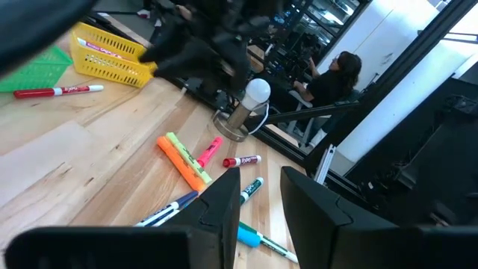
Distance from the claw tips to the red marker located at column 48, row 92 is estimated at 381 mm.
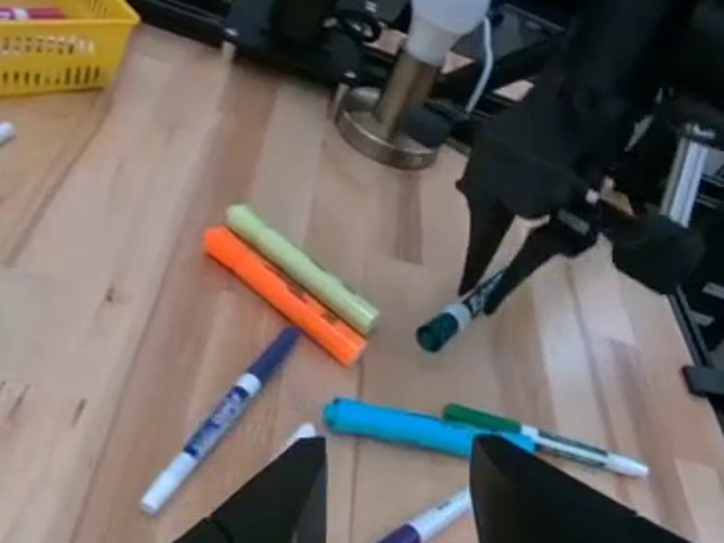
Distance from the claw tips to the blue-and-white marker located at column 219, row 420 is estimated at 220 mm.
